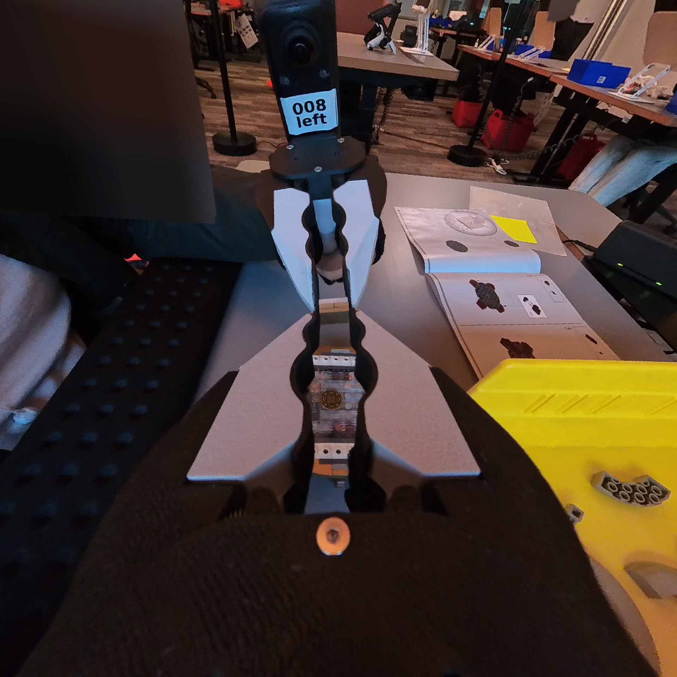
Roughly how much farther back than point (455, 625) is the grey counter at pixel (410, 293)?
Answer: about 31.7 centimeters
the open instruction booklet at pixel (513, 304) further from lens than point (580, 279)
Write 1 for yes and 0 for no.
Answer: 0
Compared with point (311, 449), is point (647, 447) farther from the camera? Write 1 for yes and 0 for no.
Answer: 1
how about point (12, 317), is it farther than 50 centimeters from the camera
Write 1 for yes and 0 for no.
Answer: 0
In this picture, how far from the camera is point (220, 156)?
Answer: about 242.1 centimeters
From the camera's point of view, is point (429, 303) more than 20 centimeters away? Write 1 for yes and 0 for no.
Answer: 1
What is the direct line distance between the grey counter at pixel (410, 293) and the open instruction booklet at pixel (513, 304)?
Answer: about 12.9 centimeters
